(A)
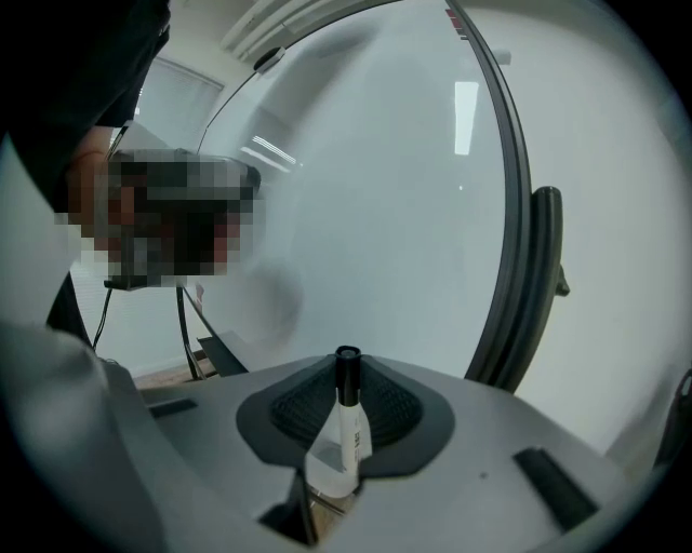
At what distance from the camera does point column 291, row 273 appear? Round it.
0.19 meters
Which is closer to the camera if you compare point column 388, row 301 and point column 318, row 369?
point column 318, row 369
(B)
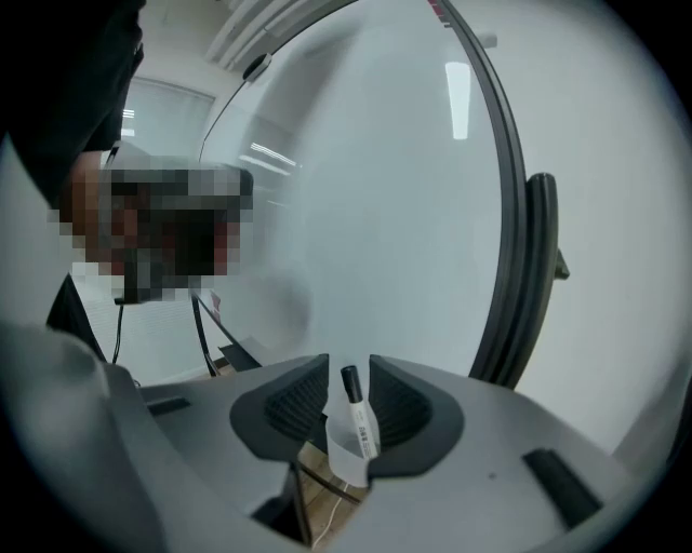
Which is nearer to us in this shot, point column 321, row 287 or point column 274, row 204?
point column 321, row 287
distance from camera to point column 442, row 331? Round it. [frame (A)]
0.11 meters
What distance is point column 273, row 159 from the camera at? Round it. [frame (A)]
0.20 meters
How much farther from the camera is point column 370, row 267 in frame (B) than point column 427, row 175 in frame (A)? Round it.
0.04 meters
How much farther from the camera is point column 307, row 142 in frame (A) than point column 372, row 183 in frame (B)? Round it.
0.03 meters
